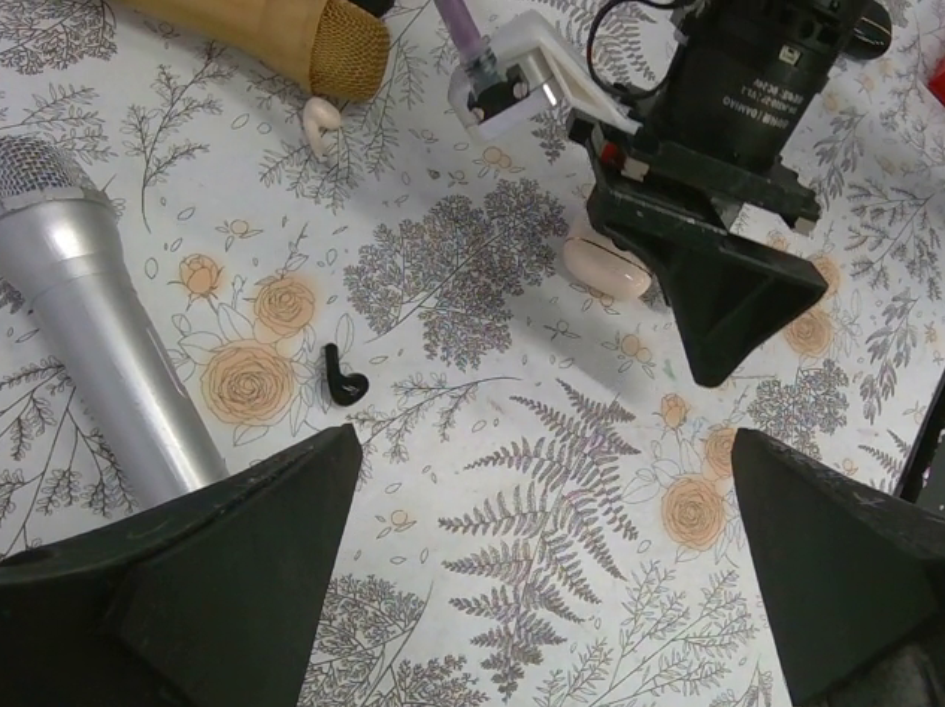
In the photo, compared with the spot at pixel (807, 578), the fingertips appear higher.
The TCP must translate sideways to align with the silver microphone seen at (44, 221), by 19.0 cm left.
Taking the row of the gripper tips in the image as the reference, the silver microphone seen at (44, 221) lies above it.
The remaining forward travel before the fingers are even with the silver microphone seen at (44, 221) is 11.4 cm.
